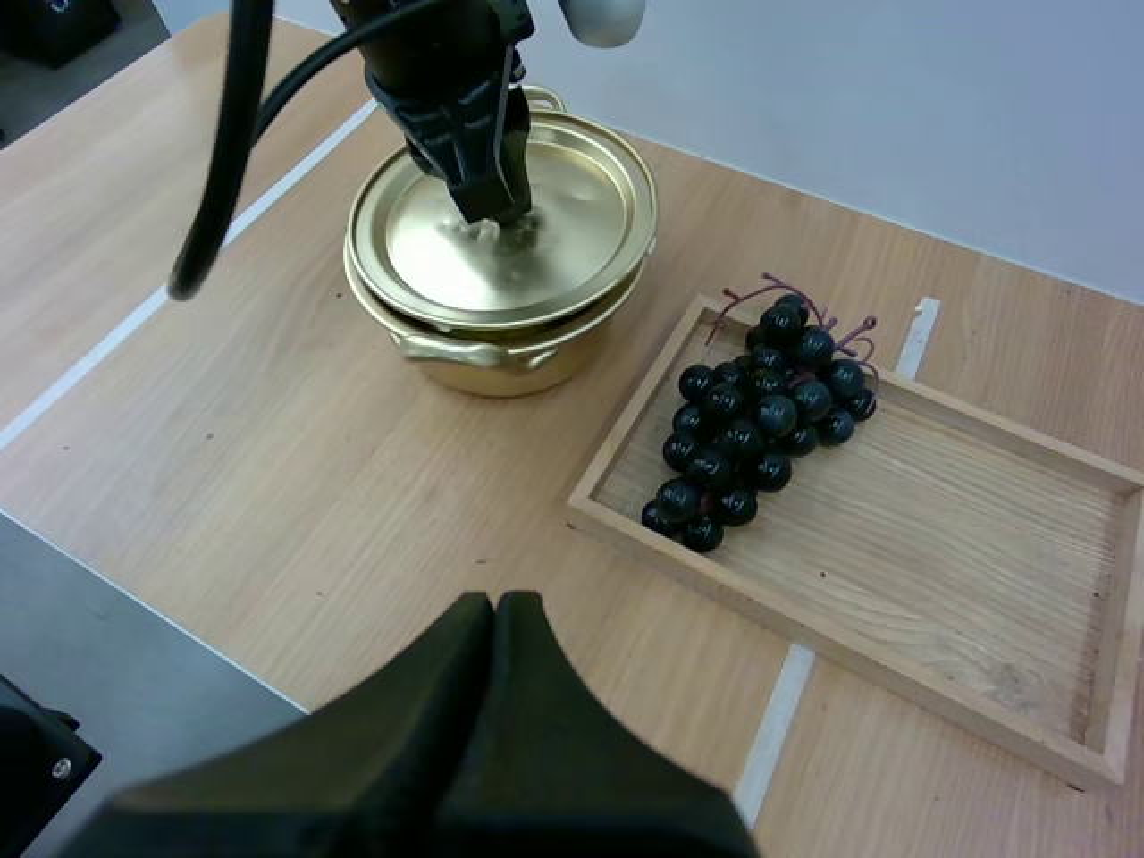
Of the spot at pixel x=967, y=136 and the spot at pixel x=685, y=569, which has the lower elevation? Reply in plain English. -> It's the spot at pixel x=685, y=569.
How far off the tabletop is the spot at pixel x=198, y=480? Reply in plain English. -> Its height is 0.000 metres.
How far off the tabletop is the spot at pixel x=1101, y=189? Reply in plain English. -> It's 0.066 metres up.
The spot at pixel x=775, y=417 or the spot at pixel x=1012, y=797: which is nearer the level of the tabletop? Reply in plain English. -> The spot at pixel x=1012, y=797 is lower.
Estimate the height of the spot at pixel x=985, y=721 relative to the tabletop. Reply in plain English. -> It's 0.019 metres up.
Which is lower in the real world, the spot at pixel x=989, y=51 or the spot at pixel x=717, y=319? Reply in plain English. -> It's the spot at pixel x=717, y=319.
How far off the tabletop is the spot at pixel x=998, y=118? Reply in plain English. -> Its height is 0.090 metres.
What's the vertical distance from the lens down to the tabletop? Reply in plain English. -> It's 0.342 metres up.
